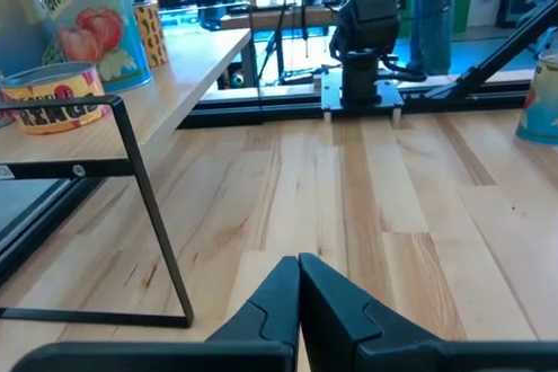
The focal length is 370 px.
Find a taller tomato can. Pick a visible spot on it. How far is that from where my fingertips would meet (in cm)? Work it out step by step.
Where the fingertips would meet: pixel (295, 270), depth ≈ 11.0 cm
Taller tomato can: pixel (94, 27), depth ≈ 28.3 cm
Forward = object depth - fingertip depth = 28.3 - 11.0 = 17.3 cm
Right of the fingertips ≈ -14.1 cm
Down from the fingertips ≈ -15.9 cm
Total distance = √(forward² + right² + down²) = √(17.3² + (-14.1)² + (-15.9)²) = 27.4 cm
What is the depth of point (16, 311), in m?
0.31
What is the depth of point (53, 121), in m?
0.24
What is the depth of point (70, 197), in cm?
44.6
